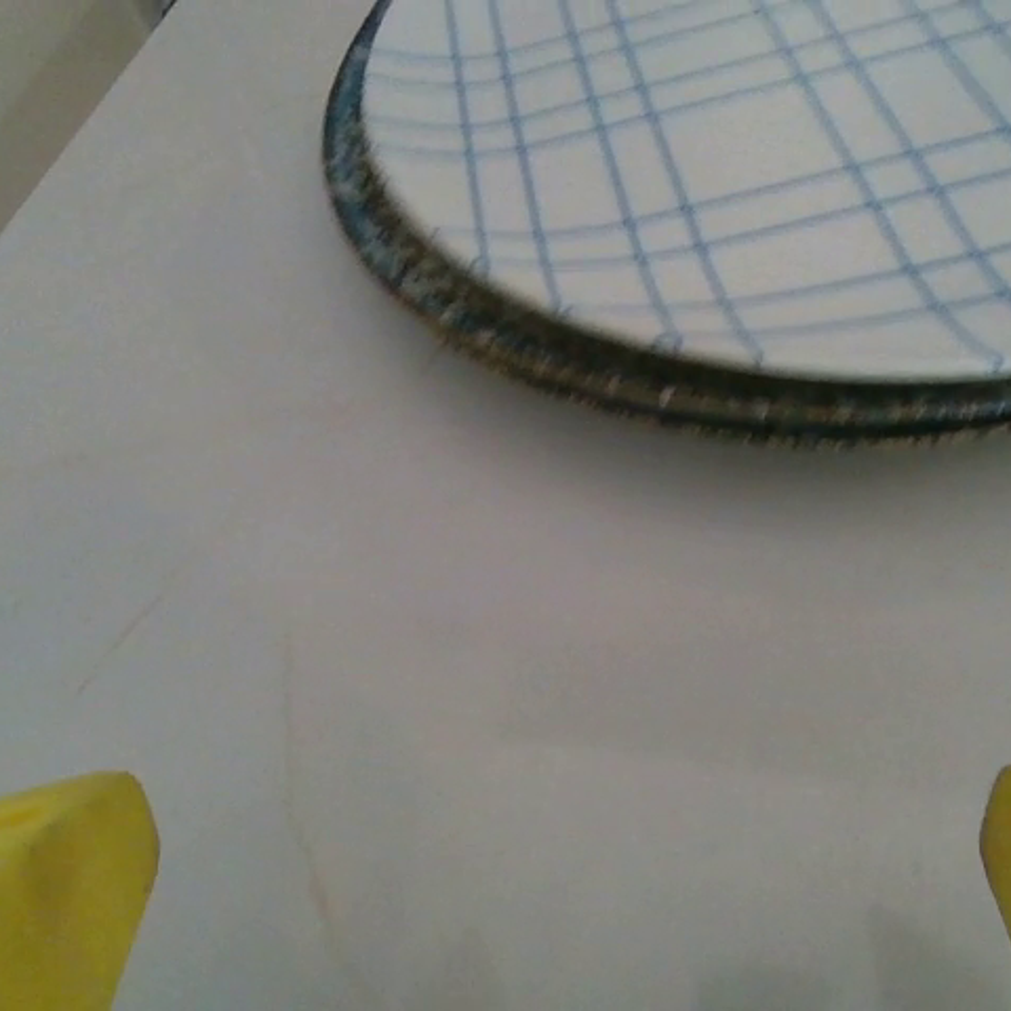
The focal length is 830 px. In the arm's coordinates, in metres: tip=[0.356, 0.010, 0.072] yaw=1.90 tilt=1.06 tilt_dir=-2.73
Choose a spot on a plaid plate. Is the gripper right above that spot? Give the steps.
Plaid plate: pixel (824, 169)
Where the gripper would land: (616, 897)
Offset right in the image: about 0.055 m
Offset up in the image: about 0.133 m
Image right, in the arm's axes = (cos(yaw), sin(yaw)) = (cos(1.90), sin(1.90)) = (-0.323, 0.946)
Image up, in the arm's axes = (-sin(yaw), cos(yaw)) = (-0.946, -0.323)
Move = offset right * image right + offset up * image up = 0.055 * (-0.323, 0.946) + 0.133 * (-0.946, -0.323) = (-0.144, 0.009) m
Target = tip + move = (0.356, 0.010) + (-0.144, 0.009) = (0.212, 0.019) m
Distance to move = sqrt((-0.144)^2 + 0.009^2) = 0.144 m
Lined up (within 0.02 m)? 0.144 >= 0.02, so no
